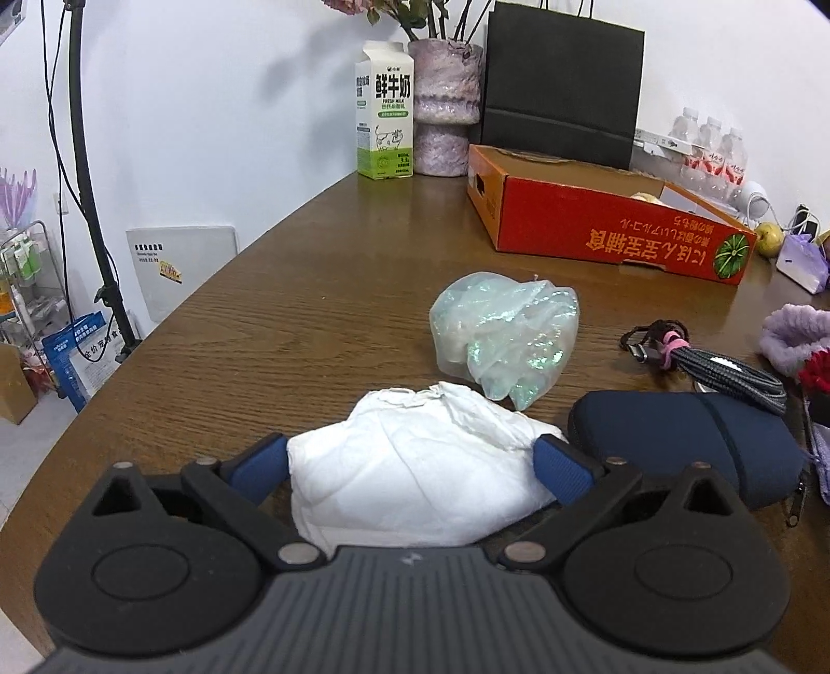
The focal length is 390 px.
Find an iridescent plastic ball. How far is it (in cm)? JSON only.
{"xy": [506, 337], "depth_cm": 15.6}
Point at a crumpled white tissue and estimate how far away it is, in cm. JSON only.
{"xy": [415, 467], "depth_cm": 13.1}
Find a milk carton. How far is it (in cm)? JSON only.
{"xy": [385, 112], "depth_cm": 51.4}
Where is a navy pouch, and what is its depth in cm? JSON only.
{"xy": [685, 441], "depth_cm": 12.7}
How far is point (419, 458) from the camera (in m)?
0.133
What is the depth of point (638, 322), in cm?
25.7
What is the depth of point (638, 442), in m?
0.131
